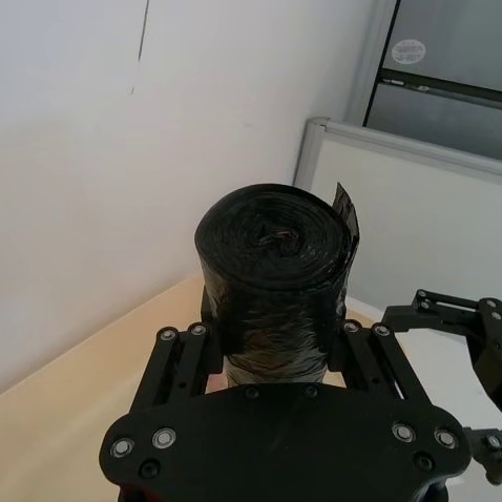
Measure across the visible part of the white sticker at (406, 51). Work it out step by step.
Real span ≈ 6.6 cm
Edges: (392, 51), (425, 51)
Span in pixels = 425 - 392 = 33 px
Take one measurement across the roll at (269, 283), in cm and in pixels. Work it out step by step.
Real span ≈ 4.7 cm
Edges: (206, 287), (345, 280)
Span in pixels = √((345 - 206)² + (287 - 280)²) = 139 px
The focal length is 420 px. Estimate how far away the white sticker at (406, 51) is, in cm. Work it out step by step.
Depth = focal length · real span / span in pixels = 420 · 6.6 / 33 = 84.0 cm
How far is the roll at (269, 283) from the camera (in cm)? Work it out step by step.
Depth = focal length · real span / span in pixels = 420 · 4.7 / 139 = 14.2 cm
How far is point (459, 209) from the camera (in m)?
0.691
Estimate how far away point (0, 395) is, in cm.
29.0
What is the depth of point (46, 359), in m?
0.344
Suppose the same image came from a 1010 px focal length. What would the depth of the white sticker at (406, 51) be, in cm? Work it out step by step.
Depth = focal length · real span / span in pixels = 1010 · 6.6 / 33 = 202.0 cm
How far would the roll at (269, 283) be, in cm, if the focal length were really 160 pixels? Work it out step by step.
Depth = focal length · real span / span in pixels = 160 · 4.7 / 139 = 5.4 cm
